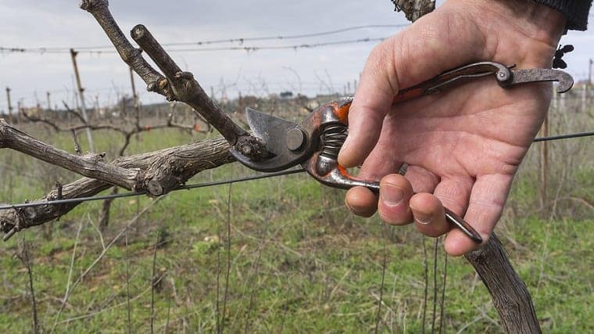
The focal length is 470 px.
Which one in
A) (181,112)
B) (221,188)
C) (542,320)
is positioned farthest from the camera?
(181,112)

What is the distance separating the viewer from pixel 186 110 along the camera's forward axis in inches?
289

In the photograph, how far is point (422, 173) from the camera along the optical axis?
1.57 metres

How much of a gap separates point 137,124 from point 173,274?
5.80 feet

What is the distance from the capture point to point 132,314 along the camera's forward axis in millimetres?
3840

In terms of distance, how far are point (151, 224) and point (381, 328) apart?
3.67 m

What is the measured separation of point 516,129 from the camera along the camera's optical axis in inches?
56.9

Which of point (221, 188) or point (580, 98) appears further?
point (580, 98)

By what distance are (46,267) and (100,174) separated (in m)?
4.02

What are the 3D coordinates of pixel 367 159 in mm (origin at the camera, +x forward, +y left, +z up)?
(1617, -245, 24)

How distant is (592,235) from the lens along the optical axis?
16.1 ft

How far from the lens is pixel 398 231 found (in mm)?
5250

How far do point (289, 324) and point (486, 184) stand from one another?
241cm

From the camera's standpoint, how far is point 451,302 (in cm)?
367

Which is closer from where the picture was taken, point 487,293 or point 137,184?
point 137,184

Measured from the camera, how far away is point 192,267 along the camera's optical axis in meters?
4.49

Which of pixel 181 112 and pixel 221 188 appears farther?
pixel 181 112

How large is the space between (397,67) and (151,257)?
13.8 feet

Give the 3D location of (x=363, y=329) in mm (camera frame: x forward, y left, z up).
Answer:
(3334, -472, -1162)

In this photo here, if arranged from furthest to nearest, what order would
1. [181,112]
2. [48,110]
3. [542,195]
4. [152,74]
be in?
[48,110] > [181,112] > [542,195] > [152,74]

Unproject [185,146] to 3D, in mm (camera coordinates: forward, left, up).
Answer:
(1517, 362, 66)

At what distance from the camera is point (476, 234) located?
1.17m

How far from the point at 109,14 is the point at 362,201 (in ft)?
2.67
